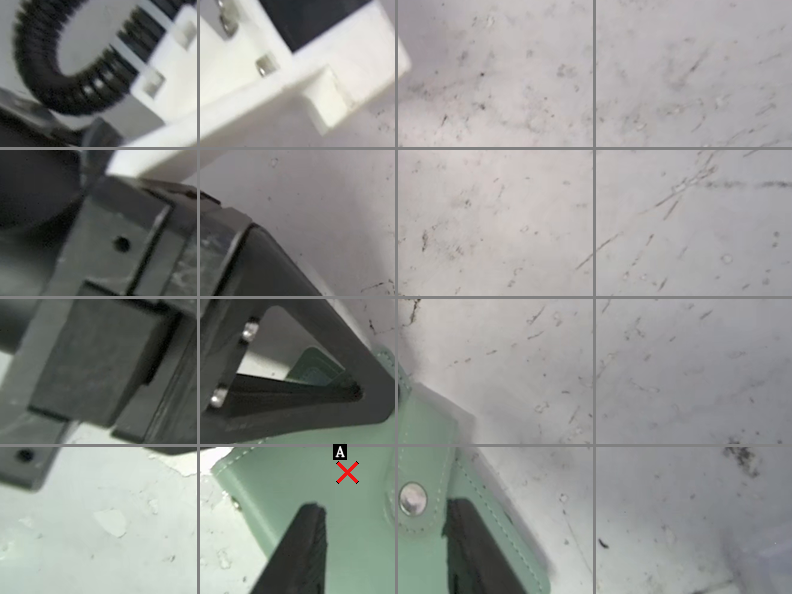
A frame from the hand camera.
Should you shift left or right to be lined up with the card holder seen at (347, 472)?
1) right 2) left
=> 2
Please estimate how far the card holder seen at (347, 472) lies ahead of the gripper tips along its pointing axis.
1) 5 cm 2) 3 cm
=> 1
